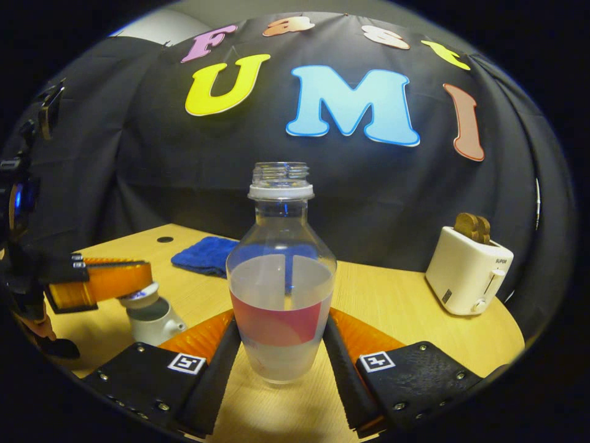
Operator: Distance from camera to the spot at [371, 163]: does it exceed 100 centimeters? Reply YES or NO.
Robot: NO
Operator: From this vantage point, how far off is the spot at [357, 307]?
Robot: about 31.7 centimeters
Operator: Camera distance of the spot at [319, 203]?
Robot: about 53.4 centimeters
Operator: What is the distance between the camera and the spot at [401, 229]?
Robot: about 47.9 centimeters
Operator: For this image, determine the depth of the spot at [161, 282].
Robot: about 32.2 centimeters
Operator: The spot at [357, 307] from the spot at [401, 229], distance?
Robot: about 28.3 centimeters
